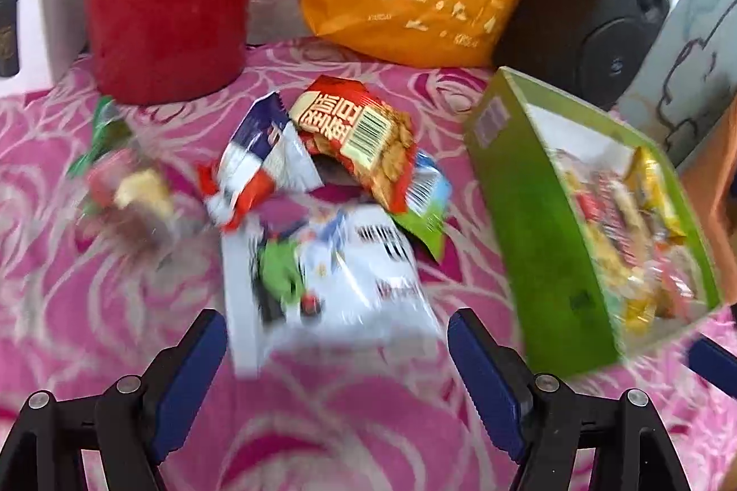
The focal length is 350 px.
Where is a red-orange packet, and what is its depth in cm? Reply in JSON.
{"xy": [343, 122], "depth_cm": 17.9}
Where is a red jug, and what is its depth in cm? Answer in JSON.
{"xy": [181, 43], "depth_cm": 20.5}
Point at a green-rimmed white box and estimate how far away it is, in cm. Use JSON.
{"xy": [573, 334], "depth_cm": 14.5}
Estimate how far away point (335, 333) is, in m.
0.141
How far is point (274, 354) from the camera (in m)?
0.144
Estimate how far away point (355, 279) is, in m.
0.148
